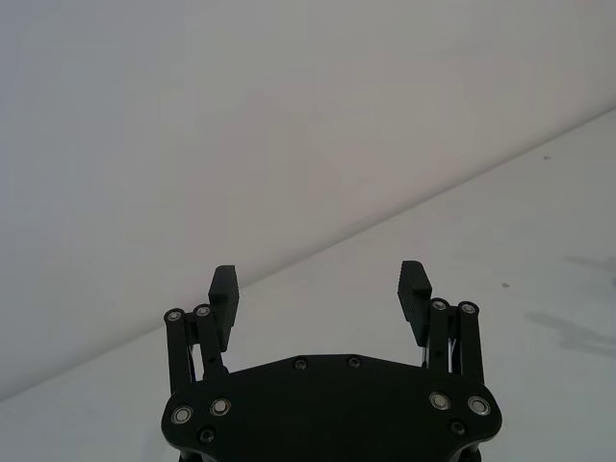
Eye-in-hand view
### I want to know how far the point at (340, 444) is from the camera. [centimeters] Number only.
8.9

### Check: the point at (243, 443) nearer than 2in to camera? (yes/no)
no

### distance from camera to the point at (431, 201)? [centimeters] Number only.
50.4

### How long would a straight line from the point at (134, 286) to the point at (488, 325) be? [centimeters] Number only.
34.0

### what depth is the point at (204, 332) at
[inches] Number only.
5.4

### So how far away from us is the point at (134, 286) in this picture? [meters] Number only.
0.392

